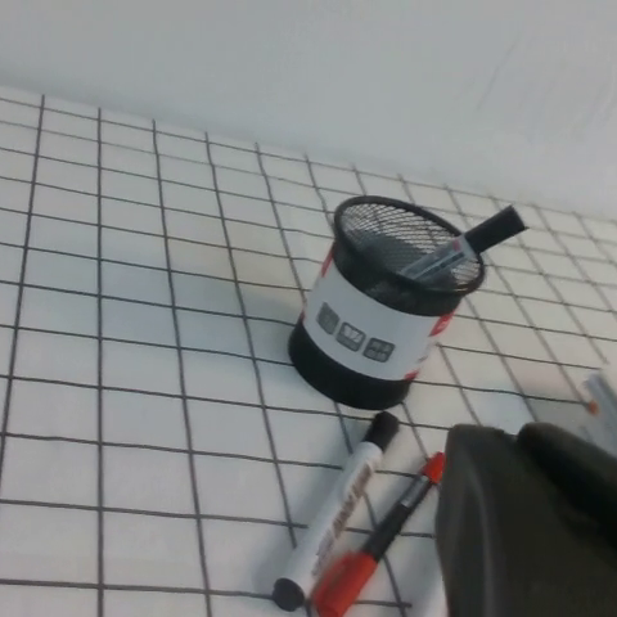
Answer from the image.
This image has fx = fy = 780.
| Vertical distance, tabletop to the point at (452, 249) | 9.8 cm |
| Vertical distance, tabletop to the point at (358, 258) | 9.4 cm |
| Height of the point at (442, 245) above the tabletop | 9.4 cm |
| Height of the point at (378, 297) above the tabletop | 8.1 cm |
